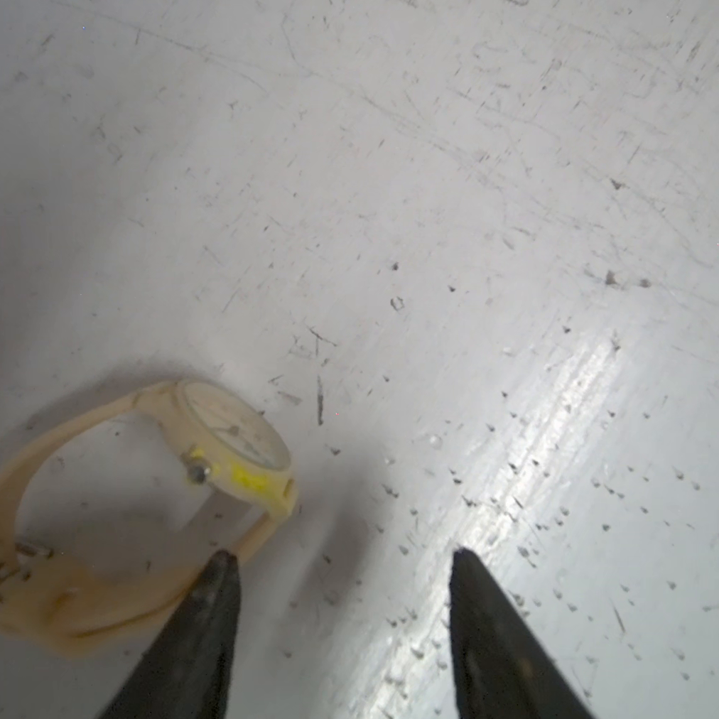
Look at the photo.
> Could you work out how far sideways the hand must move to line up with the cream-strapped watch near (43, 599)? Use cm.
6.4 cm left
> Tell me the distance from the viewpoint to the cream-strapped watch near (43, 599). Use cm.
10.3 cm
